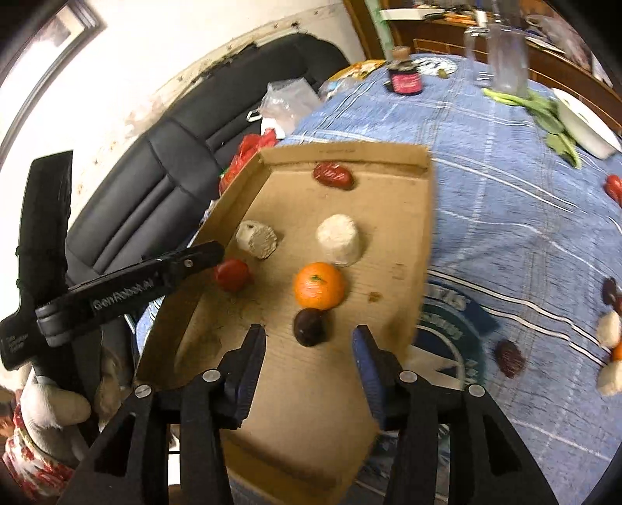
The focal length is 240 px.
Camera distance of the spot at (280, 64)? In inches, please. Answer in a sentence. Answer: The range from the camera to the spot at (280, 64) is 31.6 inches.
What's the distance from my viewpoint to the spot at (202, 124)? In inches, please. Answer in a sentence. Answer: The spot at (202, 124) lies at roughly 31.6 inches from the camera.
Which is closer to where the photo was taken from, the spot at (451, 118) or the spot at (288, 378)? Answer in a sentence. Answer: Out of the spot at (451, 118) and the spot at (288, 378), closest to the camera is the spot at (288, 378).
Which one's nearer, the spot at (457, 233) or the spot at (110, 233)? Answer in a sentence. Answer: Comparing the spot at (457, 233) with the spot at (110, 233), the nearer to the camera is the spot at (457, 233).
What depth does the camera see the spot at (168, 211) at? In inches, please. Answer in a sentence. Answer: The camera sees the spot at (168, 211) at a depth of 34.5 inches.
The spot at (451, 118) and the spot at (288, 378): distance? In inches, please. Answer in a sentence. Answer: distance from the spot at (451, 118) to the spot at (288, 378) is roughly 14.5 inches
